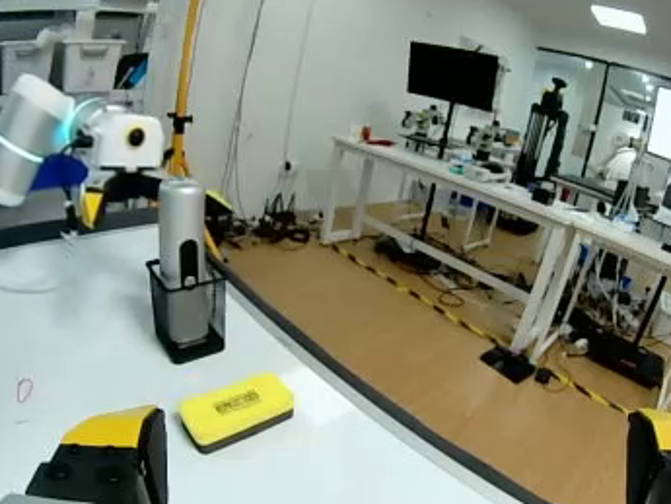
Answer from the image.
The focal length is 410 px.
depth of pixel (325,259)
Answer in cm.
~262.8 cm
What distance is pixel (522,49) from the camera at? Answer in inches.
~181.9 in
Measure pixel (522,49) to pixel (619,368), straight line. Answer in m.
~4.559 m
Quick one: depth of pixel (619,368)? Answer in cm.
~172.6 cm
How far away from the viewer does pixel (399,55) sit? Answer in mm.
~3354 mm
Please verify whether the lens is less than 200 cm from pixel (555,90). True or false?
false
